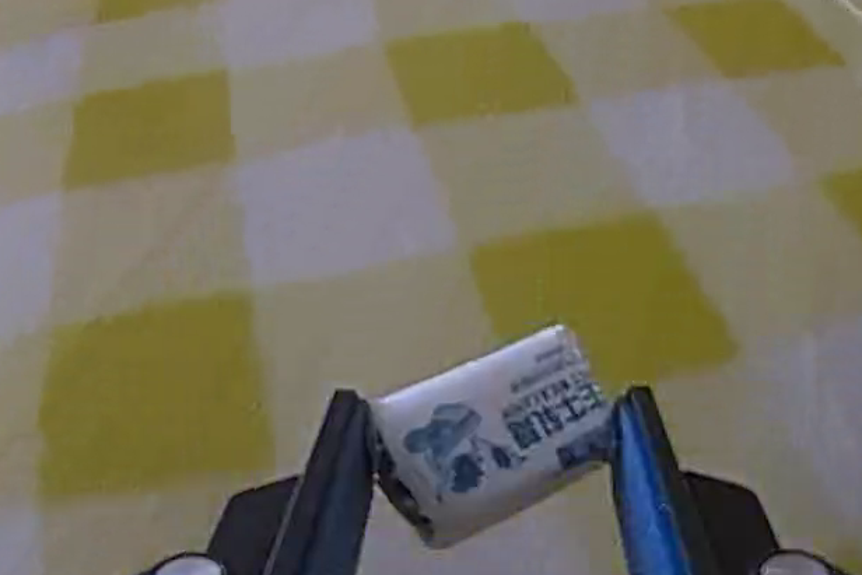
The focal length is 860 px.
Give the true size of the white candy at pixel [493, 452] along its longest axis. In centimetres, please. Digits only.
3.4
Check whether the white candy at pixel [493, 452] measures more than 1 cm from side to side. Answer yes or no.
Yes.
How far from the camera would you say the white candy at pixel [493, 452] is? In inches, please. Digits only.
4.6
